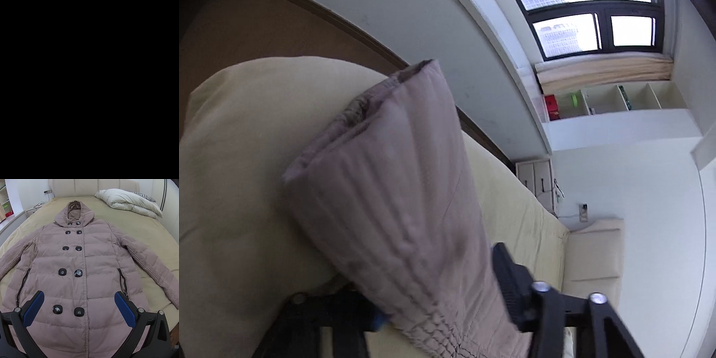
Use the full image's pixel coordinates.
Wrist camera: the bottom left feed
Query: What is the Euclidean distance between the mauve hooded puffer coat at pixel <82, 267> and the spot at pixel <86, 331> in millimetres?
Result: 192
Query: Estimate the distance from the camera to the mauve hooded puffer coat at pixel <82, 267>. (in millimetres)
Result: 276
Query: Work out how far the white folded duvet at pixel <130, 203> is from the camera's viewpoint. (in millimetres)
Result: 721
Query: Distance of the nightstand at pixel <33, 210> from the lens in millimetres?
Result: 1220
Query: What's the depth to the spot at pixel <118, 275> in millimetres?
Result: 266
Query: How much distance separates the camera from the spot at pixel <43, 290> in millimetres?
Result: 214
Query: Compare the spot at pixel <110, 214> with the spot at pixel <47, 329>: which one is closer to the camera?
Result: spot at pixel <47, 329>
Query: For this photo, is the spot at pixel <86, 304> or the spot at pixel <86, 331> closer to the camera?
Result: spot at pixel <86, 331>
